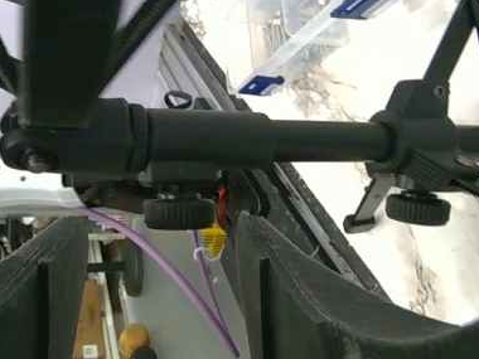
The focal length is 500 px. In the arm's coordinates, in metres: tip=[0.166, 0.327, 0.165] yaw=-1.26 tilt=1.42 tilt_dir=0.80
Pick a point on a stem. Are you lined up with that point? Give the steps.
Stem: at (280, 140)
Spot straight below the gripper: (413, 228)
Offset right in the image ≈ 0.008 m, ignoring height (the point only appears left of the landing spot because of the viewpoint)
Offset up in the image ≈ 0.027 m
Image right, in the arm's axes = (cos(yaw), sin(yaw)) = (cos(-1.26), sin(-1.26)) = (0.306, -0.952)
Image up, in the arm's axes = (-sin(yaw), cos(yaw)) = (0.952, 0.306)
Move = offset right * image right + offset up * image up = 0.008 * (0.306, -0.952) + 0.027 * (0.952, 0.306) = (0.028, 0.001) m
Goal = tip + move = (0.166, 0.327) + (0.028, 0.001) = (0.194, 0.328) m
Distance to move = sqrt(0.028^2 + 0.001^2) = 0.028 m
Lined up (within 0.02 m)? 0.028 >= 0.02, so no
